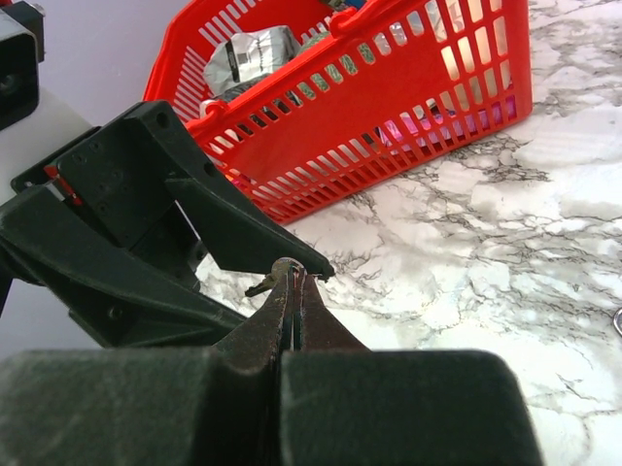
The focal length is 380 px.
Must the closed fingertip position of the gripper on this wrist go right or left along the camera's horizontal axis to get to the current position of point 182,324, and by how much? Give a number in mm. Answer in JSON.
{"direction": "left", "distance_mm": 51}

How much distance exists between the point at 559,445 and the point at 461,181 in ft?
0.917

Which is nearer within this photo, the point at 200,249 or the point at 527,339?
the point at 200,249

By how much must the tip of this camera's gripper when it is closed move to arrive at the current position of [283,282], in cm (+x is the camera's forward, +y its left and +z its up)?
(-1.2, 0.5, 0.3)

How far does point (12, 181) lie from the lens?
0.150 m

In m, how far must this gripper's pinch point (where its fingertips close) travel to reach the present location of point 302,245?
0.047

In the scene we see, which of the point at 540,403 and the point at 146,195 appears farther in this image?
the point at 540,403

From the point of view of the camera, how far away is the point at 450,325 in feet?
1.282

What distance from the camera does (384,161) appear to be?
1.566ft

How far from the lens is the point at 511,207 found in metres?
0.406

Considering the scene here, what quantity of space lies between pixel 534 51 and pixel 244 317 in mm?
510

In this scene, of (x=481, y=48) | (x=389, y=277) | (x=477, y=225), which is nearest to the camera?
(x=481, y=48)

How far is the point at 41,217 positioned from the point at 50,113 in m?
0.061

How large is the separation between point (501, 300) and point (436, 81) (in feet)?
0.734

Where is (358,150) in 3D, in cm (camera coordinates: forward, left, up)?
(45.2, -5.3, 10.0)

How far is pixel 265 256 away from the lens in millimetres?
203

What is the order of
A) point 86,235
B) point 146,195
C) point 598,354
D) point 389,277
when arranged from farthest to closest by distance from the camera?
1. point 389,277
2. point 598,354
3. point 146,195
4. point 86,235

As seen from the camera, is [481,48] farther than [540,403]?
Yes

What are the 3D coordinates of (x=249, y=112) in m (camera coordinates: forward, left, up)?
(0.373, 0.063, 0.120)

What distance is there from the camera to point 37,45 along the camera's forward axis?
0.463ft

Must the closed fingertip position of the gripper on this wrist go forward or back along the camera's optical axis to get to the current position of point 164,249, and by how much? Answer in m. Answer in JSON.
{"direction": "forward", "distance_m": 0.051}

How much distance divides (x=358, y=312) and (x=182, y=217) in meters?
0.296

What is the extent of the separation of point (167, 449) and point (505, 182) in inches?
18.06

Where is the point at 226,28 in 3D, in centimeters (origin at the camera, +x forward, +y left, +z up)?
(59.6, 13.7, 32.6)

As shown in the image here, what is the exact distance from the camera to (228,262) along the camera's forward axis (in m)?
0.220

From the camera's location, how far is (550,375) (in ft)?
1.064

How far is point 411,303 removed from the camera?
1.398 feet
